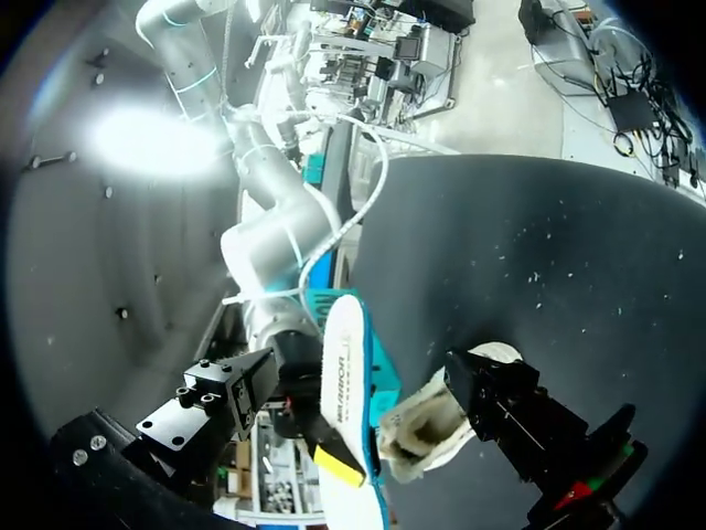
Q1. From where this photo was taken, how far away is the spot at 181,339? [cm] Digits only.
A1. 270.5

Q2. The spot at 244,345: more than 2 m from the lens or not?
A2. Yep

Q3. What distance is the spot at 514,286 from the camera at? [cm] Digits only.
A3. 18.3

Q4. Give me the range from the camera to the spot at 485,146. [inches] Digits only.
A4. 40.6

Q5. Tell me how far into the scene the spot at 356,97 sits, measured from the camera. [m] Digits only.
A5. 2.508

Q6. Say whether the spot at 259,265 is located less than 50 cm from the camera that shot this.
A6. Yep

